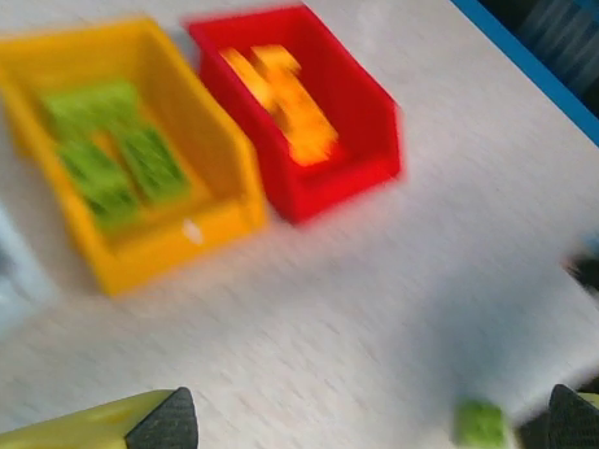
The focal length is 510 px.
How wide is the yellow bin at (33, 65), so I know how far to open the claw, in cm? 11.9 centimeters.
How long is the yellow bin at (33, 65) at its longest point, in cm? 18.0 centimeters.
